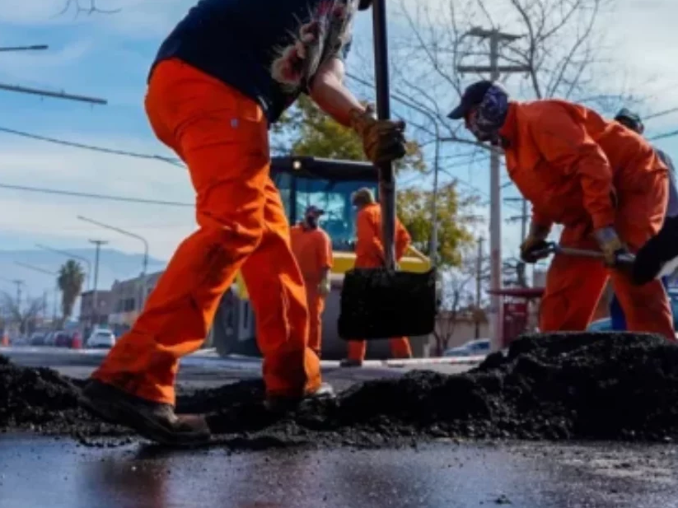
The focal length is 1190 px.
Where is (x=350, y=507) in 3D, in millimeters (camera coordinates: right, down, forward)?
(23, 506, 2375)

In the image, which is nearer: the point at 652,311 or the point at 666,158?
the point at 652,311

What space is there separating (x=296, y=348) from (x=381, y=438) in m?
0.50

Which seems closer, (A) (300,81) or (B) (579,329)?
(A) (300,81)

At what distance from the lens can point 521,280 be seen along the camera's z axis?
4633cm

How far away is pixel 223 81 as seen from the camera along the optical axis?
368 cm

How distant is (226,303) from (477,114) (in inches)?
522

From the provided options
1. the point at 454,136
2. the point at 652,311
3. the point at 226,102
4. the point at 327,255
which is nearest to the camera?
the point at 226,102

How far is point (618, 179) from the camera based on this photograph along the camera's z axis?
5712 mm

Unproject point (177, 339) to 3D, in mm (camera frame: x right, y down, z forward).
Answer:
(-470, 249, 3457)

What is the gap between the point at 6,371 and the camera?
448cm

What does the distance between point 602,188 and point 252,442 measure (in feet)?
8.18

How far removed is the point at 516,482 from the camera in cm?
276

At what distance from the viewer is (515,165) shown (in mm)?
5818

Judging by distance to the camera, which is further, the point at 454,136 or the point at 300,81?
the point at 454,136

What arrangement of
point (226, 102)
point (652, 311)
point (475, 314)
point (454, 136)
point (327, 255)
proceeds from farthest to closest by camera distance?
point (475, 314), point (454, 136), point (327, 255), point (652, 311), point (226, 102)

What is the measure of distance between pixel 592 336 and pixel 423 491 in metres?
2.20

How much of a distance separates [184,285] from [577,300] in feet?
9.22

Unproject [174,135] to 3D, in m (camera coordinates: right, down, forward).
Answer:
(-0.53, -0.38, 3.79)

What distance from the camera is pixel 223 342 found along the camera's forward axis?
1924 centimetres

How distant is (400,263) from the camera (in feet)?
51.0

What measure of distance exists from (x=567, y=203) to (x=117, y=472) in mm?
3344

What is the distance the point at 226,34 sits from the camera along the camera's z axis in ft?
12.4
